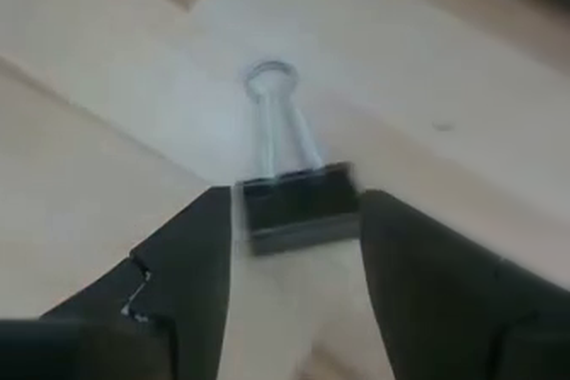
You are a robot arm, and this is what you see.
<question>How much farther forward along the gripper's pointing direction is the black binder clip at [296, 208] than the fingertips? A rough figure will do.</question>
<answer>4 cm</answer>
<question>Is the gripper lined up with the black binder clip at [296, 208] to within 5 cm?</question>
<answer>yep</answer>
